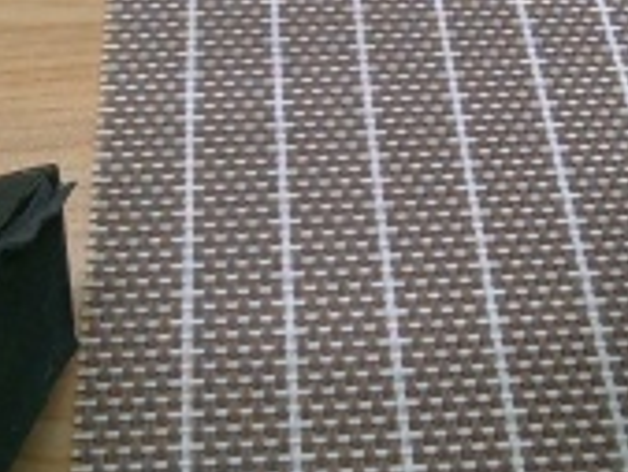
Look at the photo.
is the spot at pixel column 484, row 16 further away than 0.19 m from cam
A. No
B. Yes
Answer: A. No
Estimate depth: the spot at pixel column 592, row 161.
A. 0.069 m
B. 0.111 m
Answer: B. 0.111 m
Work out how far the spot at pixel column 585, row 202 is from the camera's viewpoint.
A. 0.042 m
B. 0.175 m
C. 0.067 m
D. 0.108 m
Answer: D. 0.108 m
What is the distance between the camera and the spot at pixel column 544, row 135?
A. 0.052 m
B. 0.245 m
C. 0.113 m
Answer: C. 0.113 m
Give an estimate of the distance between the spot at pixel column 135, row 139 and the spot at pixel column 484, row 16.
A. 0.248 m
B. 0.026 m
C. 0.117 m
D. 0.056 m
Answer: D. 0.056 m
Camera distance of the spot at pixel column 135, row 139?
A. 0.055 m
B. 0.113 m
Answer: B. 0.113 m
